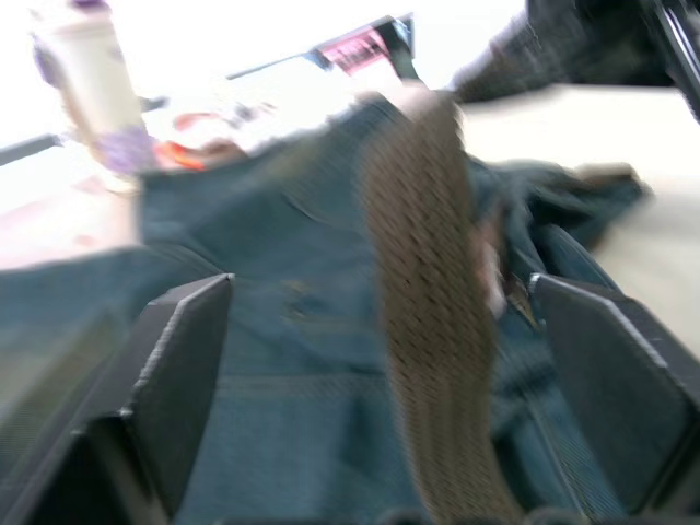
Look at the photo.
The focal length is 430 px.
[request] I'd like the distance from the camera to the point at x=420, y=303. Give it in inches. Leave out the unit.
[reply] 4.1
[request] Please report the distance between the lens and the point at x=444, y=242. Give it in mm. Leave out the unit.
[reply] 103
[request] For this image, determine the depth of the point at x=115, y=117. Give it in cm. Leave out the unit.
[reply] 42.0
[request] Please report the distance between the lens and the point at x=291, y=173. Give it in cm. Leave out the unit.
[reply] 35.9
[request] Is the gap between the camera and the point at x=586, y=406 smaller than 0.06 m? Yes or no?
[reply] No.
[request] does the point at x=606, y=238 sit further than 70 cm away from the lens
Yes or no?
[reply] No.
